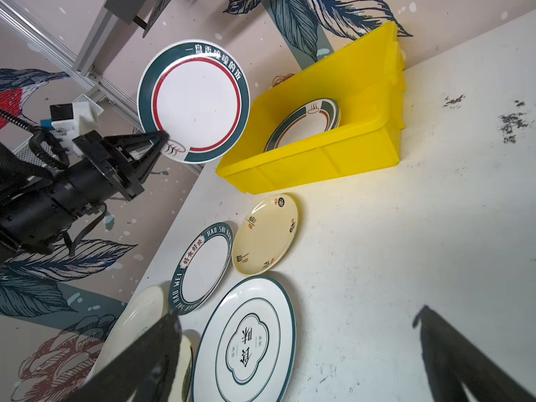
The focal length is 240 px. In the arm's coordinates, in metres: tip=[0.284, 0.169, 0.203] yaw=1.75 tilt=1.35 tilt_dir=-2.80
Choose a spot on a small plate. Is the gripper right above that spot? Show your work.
Small plate: at (268, 229)
Where the gripper would land: (429, 395)
Offset right in the picture ≈ -0.195 m
Offset up in the picture ≈ 0.243 m
Picture right, in the arm's axes = (cos(yaw), sin(yaw)) = (cos(1.75), sin(1.75)) = (-0.178, 0.984)
Picture up, in the arm's axes = (-sin(yaw), cos(yaw)) = (-0.984, -0.178)
Move = offset right × picture right + offset up × picture up = -0.195 × (-0.178, 0.984) + 0.243 × (-0.984, -0.178) = (-0.204, -0.235) m
Goal = tip + move = (0.284, 0.169) + (-0.204, -0.235) = (0.080, -0.066) m
Distance to move = √((-0.204)² + (-0.235)²) = 0.311 m
Lined up (within 0.02 m)? 0.311 ≥ 0.02, so no
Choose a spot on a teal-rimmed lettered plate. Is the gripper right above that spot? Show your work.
Teal-rimmed lettered plate: at (192, 95)
Where the gripper would land: (429, 395)
Offset right in the picture ≈ -0.176 m
Offset up in the picture ≈ 0.346 m
Picture right, in the arm's axes = (cos(yaw), sin(yaw)) = (cos(1.75), sin(1.75)) = (-0.178, 0.984)
Picture up, in the arm's axes = (-sin(yaw), cos(yaw)) = (-0.984, -0.178)
Move = offset right × picture right + offset up × picture up = -0.176 × (-0.178, 0.984) + 0.346 × (-0.984, -0.178) = (-0.309, -0.235) m
Goal = tip + move = (0.284, 0.169) + (-0.309, -0.235) = (-0.025, -0.066) m
Distance to move = √((-0.309)² + (-0.235)²) = 0.388 m
Lined up (within 0.02 m)? 0.388 ≥ 0.02, so no
